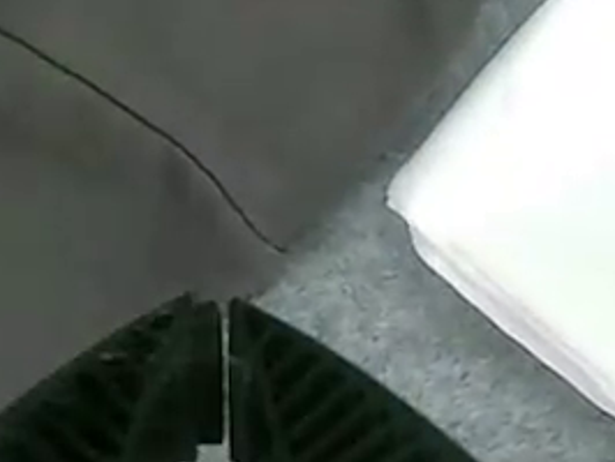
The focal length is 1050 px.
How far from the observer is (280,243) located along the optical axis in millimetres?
220

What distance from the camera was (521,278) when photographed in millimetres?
202

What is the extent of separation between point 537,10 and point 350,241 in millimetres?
61

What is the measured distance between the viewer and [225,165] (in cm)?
20.9

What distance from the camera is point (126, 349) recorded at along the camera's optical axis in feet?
0.402

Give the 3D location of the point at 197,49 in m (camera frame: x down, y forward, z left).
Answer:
(-0.035, 0.199, 0.021)

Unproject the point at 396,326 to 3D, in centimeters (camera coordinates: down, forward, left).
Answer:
(2.1, 23.4, -2.0)

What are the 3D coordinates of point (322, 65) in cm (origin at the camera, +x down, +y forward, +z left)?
(-3.2, 20.1, -0.3)

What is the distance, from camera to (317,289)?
0.228 meters

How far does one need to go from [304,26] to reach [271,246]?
0.049 metres

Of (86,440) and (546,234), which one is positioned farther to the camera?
(546,234)

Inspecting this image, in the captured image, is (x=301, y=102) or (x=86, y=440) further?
(x=301, y=102)

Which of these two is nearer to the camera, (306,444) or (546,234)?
(306,444)

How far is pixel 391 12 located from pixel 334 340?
2.98 inches

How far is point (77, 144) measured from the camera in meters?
0.207

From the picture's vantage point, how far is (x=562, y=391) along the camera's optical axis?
0.810 ft

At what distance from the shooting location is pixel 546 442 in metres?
0.252

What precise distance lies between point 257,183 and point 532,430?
0.093 metres

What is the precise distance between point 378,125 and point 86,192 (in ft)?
0.198

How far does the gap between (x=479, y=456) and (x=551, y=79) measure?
0.097 m

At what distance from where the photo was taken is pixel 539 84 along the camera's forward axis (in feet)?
0.651
